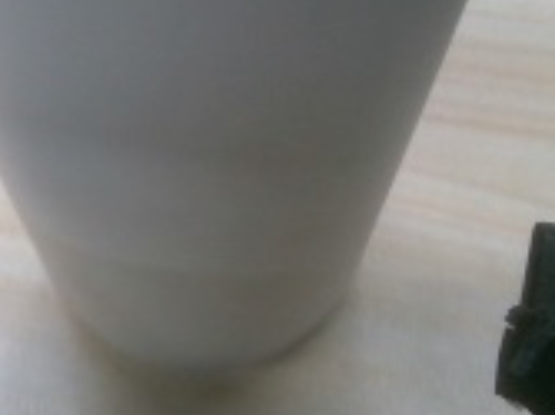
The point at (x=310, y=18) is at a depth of 7.2 centimetres.
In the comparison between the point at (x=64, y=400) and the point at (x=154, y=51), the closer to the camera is the point at (x=154, y=51).
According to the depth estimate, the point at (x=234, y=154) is 8.5 centimetres from the camera.
